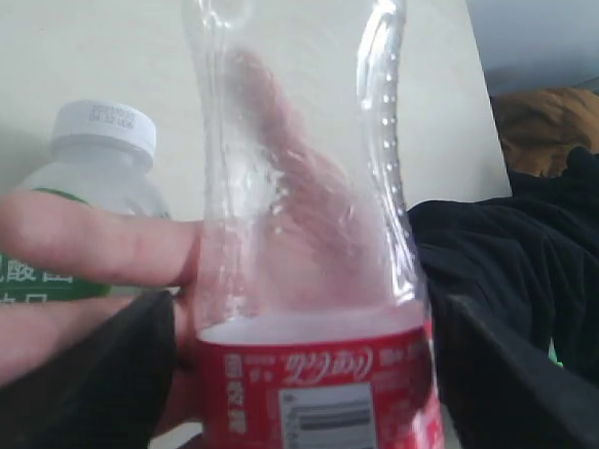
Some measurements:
whats closer to the camera the point at (539, 77) or the point at (579, 29)
the point at (579, 29)
please estimate depth for the point at (517, 109)
87.1cm
Let me know the depth of the point at (501, 51).
82.9cm
